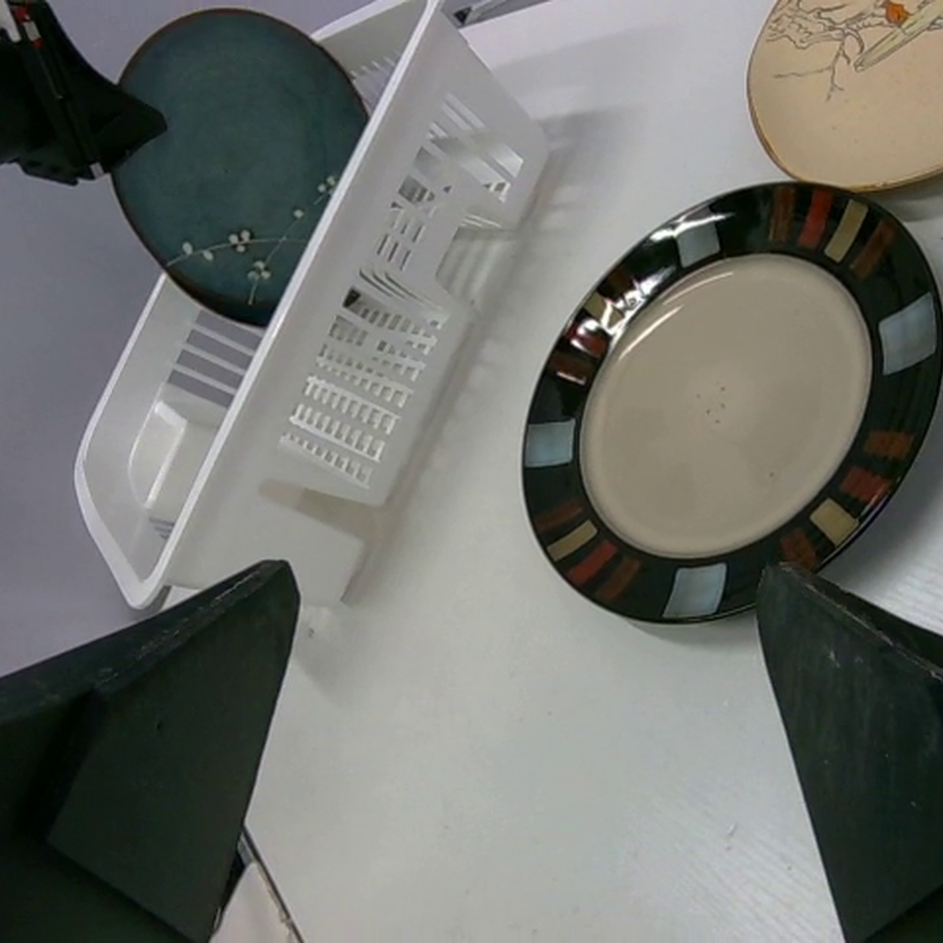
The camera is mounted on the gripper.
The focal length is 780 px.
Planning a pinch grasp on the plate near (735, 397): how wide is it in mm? 215
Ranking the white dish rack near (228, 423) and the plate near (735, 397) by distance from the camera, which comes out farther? white dish rack
